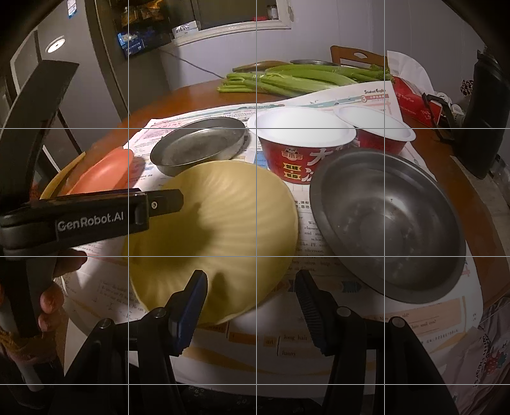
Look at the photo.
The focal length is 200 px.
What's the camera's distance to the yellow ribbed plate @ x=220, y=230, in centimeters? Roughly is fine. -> 16
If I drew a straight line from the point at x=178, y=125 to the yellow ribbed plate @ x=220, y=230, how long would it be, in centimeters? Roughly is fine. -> 30
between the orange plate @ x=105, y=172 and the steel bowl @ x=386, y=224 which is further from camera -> orange plate
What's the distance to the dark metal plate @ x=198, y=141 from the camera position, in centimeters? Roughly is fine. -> 28
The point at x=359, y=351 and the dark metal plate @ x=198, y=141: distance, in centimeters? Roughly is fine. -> 31
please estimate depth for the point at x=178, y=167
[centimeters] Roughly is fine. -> 21
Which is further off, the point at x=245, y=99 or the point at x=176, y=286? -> point at x=245, y=99
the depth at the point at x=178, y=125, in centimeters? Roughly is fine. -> 34
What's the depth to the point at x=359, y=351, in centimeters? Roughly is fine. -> 5
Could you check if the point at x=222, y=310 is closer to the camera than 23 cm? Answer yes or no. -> Yes.
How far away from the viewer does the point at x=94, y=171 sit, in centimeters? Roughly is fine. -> 25
